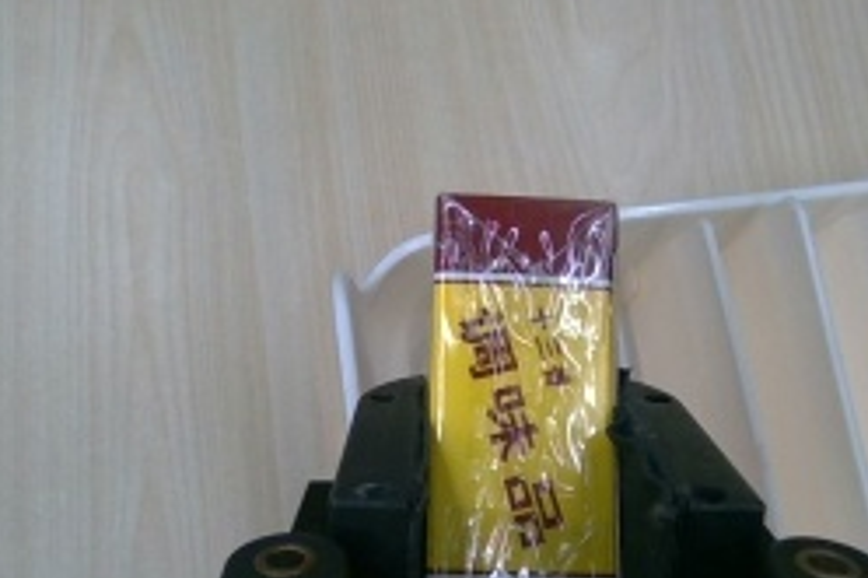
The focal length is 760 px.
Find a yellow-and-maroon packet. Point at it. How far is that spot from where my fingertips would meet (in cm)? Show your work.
Where the fingertips would meet: at (496, 426), depth: about 11.2 cm
Yellow-and-maroon packet: at (523, 506), depth: about 9.3 cm
Ahead = object depth - fingertip depth = 9.3 - 11.2 = -1.9 cm
Right of the fingertips: about 0.2 cm
Down from the fingertips: about 0.9 cm
Distance = sqrt(ahead^2 + right^2 + down^2) = sqrt((-1.9)^2 + 0.2^2 + 0.9^2) = 2.1 cm
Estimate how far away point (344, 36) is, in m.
0.267
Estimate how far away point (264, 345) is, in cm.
24.4
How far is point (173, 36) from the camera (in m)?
0.262
